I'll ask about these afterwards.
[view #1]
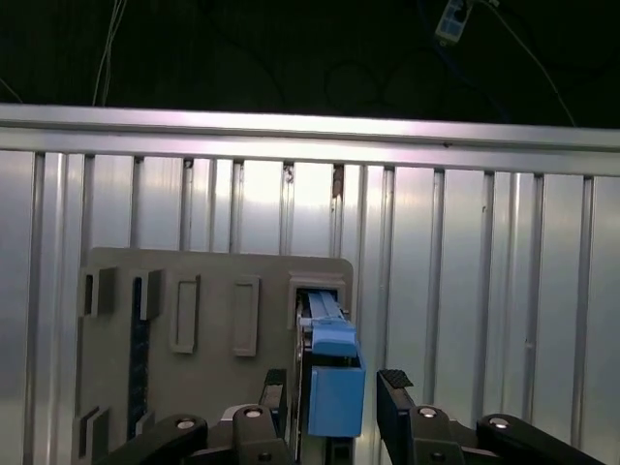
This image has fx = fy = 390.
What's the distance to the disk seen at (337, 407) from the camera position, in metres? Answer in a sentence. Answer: The disk seen at (337, 407) sits about 0.145 meters away.
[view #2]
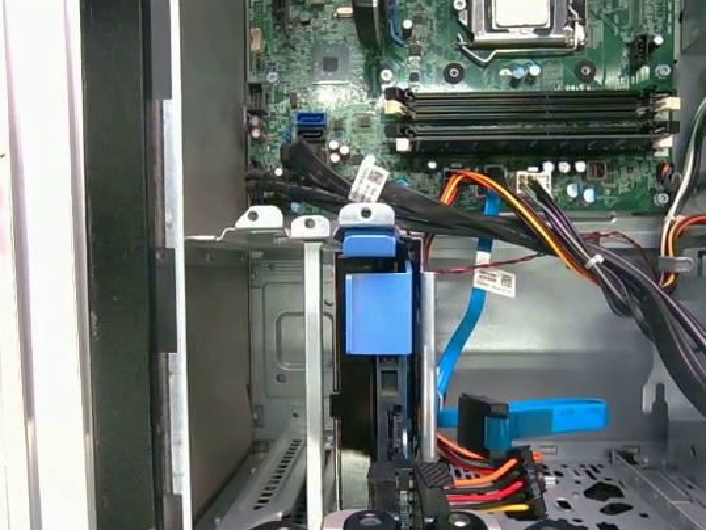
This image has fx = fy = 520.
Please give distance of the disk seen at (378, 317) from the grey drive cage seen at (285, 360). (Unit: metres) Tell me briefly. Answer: Around 0.168 meters.
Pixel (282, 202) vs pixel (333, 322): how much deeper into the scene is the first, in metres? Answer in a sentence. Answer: Pixel (282, 202) is 0.127 meters farther back.
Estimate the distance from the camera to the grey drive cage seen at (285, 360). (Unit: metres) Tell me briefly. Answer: Depth: 0.320 meters.
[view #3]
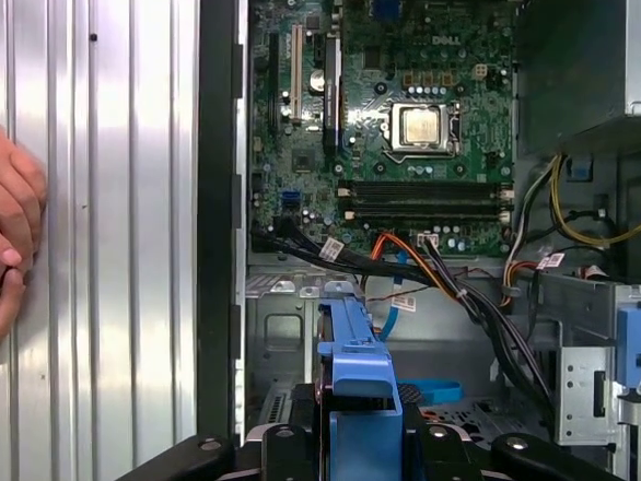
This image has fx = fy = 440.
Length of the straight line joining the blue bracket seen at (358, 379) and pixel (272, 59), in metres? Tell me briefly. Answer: Roughly 0.347 meters.
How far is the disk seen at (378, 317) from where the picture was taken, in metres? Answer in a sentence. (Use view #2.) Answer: The camera is 0.166 meters from the disk seen at (378, 317).
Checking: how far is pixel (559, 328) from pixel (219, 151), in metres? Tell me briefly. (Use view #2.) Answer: Looks like 0.222 meters.
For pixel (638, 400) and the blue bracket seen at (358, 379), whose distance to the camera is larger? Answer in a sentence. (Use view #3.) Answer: It would be pixel (638, 400).
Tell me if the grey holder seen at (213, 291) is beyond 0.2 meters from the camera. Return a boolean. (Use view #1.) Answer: true
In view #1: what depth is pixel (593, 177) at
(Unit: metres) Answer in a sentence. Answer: I'd say 0.304 meters.
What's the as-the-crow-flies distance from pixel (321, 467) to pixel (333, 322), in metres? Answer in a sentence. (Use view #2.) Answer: It's about 0.048 meters.
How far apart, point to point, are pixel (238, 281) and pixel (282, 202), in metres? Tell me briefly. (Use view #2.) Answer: Roughly 0.052 meters in a straight line.
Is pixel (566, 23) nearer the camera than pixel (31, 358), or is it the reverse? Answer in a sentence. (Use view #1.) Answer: Pixel (31, 358) is nearer.
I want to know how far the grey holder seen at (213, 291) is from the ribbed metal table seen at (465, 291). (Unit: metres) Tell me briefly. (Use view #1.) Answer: Close to 0.198 meters.
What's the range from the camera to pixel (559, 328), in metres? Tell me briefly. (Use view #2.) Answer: Close to 0.315 meters.
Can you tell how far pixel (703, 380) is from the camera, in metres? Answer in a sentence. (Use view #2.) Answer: It's about 0.191 meters away.
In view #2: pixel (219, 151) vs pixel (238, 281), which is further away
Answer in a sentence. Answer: Pixel (238, 281) is further away.
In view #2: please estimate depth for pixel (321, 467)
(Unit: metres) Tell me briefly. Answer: 0.171 meters.
